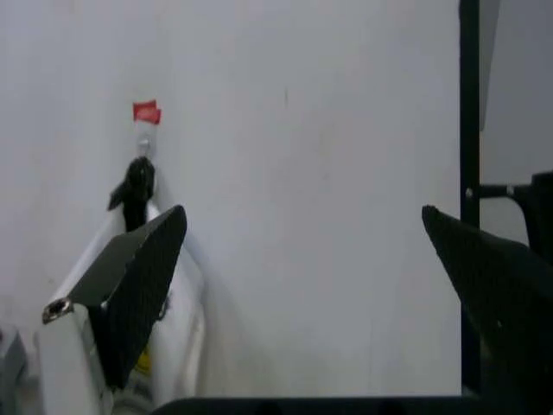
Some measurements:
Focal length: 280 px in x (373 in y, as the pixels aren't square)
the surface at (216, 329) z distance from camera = 48.6 centimeters.
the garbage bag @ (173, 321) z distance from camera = 40.9 centimeters.
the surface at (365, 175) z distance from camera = 42.8 centimeters.
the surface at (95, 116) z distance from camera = 54.7 centimeters.
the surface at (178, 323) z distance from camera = 40.7 centimeters.
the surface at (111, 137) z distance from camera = 53.8 centimeters.
